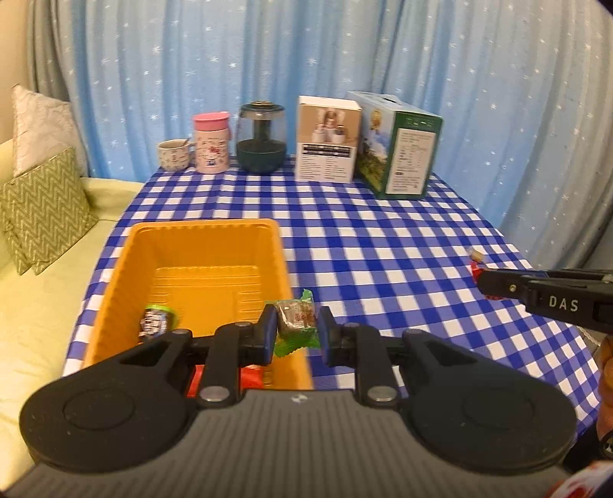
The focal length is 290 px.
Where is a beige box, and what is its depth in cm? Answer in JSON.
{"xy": [326, 123], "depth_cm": 58.9}
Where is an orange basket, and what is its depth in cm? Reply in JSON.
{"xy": [215, 272], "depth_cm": 40.6}
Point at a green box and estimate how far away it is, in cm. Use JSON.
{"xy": [399, 135], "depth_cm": 53.3}
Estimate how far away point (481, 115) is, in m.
0.756
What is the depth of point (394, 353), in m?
0.089
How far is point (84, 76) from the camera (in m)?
0.813
